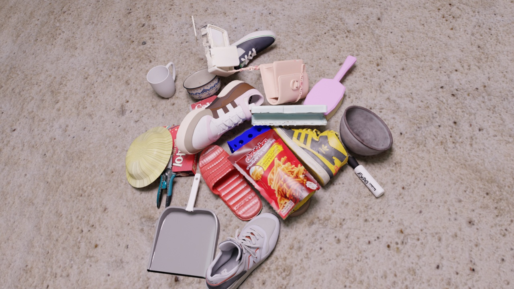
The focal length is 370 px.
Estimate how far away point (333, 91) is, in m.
1.05
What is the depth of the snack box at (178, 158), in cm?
105.4
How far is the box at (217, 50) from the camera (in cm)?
104.7
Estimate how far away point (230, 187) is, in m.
0.94
